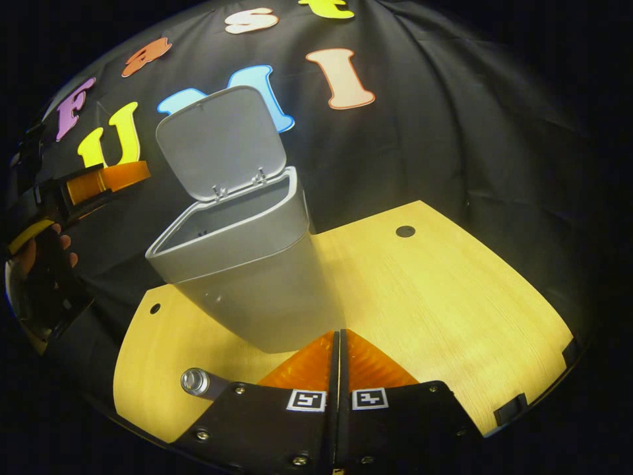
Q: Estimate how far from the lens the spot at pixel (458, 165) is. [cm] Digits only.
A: 62.3
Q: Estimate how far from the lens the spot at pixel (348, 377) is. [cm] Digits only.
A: 8.1
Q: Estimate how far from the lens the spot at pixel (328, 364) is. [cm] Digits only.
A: 9.6
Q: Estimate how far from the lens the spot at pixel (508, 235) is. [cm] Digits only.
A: 54.6
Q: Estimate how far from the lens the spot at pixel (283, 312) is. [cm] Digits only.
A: 25.7
